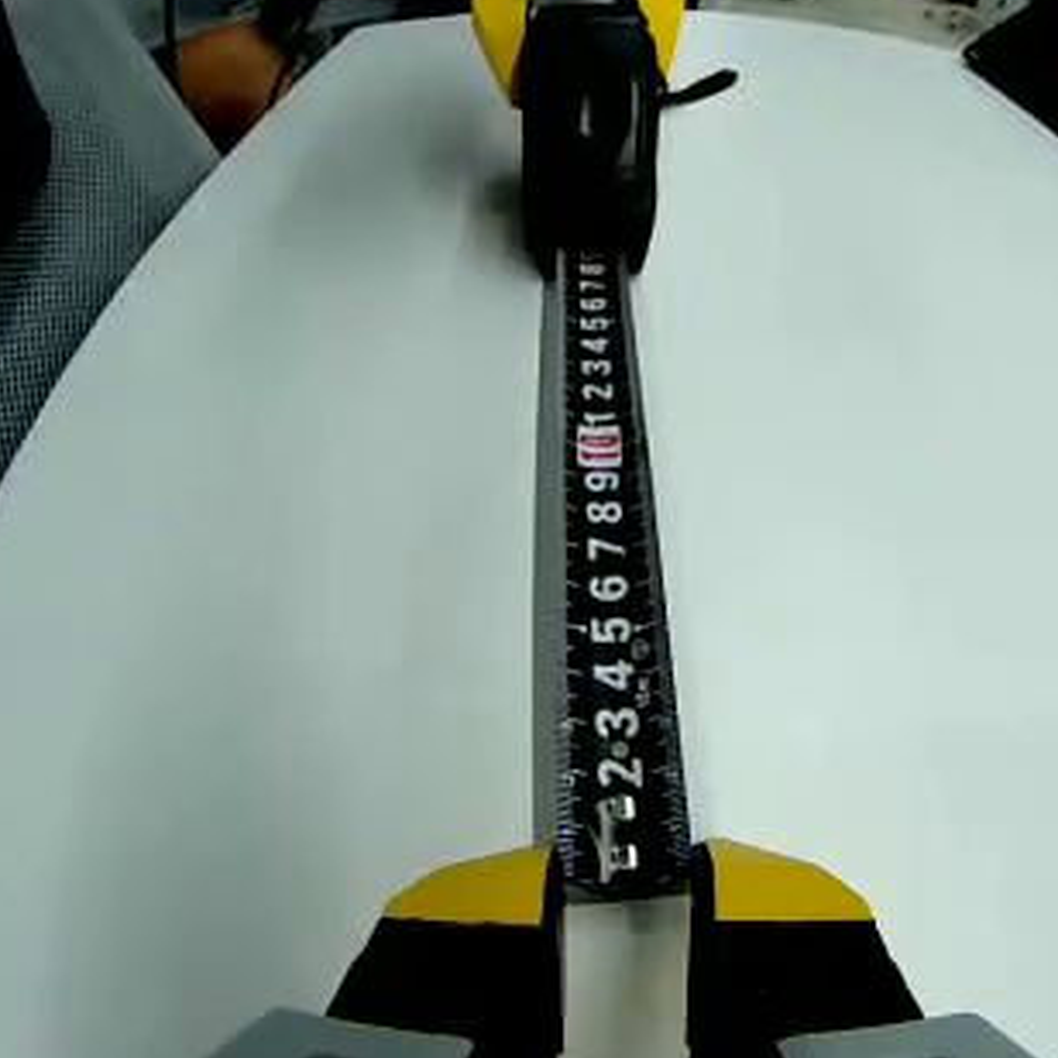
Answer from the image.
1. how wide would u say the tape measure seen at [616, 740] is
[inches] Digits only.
0.9
